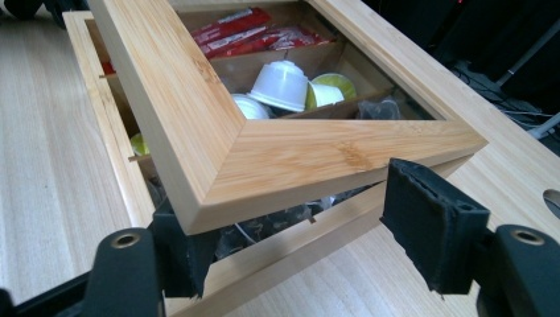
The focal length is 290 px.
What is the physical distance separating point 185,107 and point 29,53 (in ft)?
1.015

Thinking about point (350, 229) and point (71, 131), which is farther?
point (71, 131)

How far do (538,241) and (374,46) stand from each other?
0.780 feet

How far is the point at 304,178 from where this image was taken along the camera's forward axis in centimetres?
7.8

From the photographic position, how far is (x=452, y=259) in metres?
0.069

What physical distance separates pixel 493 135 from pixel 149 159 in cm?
40.6

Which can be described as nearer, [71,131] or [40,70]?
[71,131]

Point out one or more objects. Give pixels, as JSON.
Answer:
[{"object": "glass-paned lid", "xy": [218, 126]}]

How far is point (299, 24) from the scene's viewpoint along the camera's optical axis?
0.310 m

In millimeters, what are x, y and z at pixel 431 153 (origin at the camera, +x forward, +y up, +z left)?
(147, 2, -78)

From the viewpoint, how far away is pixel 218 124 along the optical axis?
77 mm

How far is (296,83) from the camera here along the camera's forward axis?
8.78 inches

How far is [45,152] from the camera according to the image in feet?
0.716

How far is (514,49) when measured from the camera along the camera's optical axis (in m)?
1.730

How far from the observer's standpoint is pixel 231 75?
0.230m

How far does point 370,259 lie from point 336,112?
117 millimetres

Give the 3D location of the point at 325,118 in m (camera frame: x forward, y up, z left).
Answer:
(0.215, 0.030, -0.034)

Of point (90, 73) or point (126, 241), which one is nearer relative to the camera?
point (126, 241)
